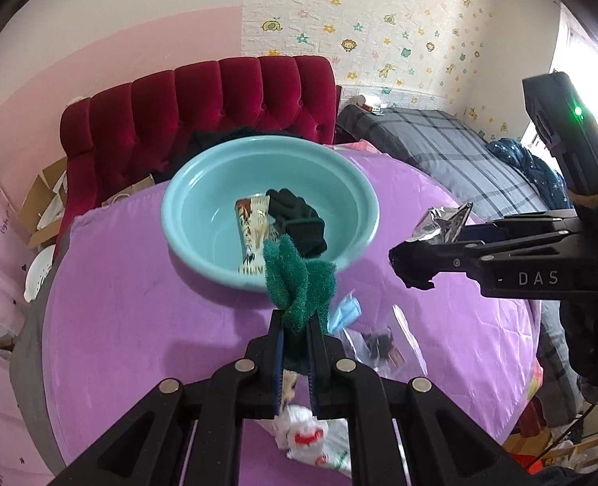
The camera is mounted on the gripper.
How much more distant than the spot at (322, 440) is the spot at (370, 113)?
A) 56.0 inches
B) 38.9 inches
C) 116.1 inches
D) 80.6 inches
B

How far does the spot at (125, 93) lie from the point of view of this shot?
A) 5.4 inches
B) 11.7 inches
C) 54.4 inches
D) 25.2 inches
D

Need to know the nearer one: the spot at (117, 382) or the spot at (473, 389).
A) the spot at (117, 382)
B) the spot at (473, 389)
A

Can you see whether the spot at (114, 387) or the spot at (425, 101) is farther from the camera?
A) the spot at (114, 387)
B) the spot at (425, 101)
B

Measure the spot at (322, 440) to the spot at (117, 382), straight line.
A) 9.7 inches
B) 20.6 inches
A

